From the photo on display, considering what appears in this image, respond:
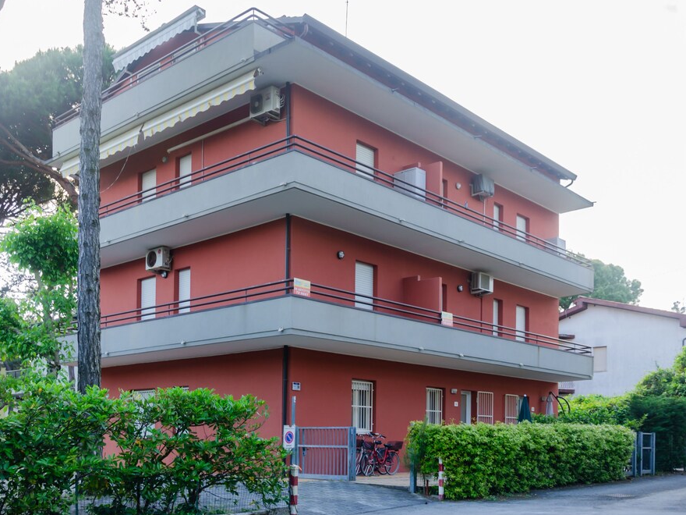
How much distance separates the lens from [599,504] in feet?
54.7

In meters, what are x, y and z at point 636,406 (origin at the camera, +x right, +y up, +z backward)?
(9.52, -4.84, -26.85)

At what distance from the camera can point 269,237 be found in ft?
71.1

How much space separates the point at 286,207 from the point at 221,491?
9.61 metres

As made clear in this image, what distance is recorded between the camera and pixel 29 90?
29.7 meters

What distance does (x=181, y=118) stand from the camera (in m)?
22.4

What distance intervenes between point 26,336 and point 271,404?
20.7ft

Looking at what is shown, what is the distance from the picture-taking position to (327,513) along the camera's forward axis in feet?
46.3

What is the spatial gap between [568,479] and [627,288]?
47.8 m

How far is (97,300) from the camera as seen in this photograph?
15.0 metres

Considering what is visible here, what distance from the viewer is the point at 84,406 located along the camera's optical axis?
1097 cm

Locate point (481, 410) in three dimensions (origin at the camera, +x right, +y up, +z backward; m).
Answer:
(4.84, -5.34, -28.79)

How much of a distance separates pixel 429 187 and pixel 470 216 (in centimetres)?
317

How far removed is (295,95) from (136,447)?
12.3m

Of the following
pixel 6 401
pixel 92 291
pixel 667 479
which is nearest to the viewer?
pixel 6 401

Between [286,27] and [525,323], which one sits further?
[525,323]

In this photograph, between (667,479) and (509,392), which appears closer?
(667,479)

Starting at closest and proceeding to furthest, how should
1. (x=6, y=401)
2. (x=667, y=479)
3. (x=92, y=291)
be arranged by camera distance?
(x=6, y=401) < (x=92, y=291) < (x=667, y=479)

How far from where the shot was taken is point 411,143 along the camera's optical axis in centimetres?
2621

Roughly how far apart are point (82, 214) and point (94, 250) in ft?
2.43

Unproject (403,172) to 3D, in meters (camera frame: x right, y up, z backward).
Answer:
(1.87, 2.64, -25.18)

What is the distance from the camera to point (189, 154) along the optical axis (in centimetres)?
2470

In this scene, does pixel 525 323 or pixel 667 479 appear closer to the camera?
pixel 667 479
